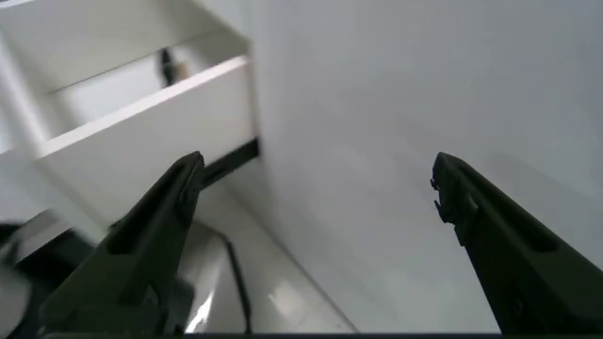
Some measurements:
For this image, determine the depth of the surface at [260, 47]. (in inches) Approx. 11.9 in.
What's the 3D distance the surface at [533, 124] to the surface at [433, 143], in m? Approx. 0.057 m.
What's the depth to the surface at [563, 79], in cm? Approx. 13.1 cm.
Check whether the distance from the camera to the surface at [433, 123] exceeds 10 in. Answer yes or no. No.
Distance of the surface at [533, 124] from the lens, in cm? Approx. 14.9 cm.
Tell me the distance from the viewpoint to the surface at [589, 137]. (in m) Approx. 0.136 m.
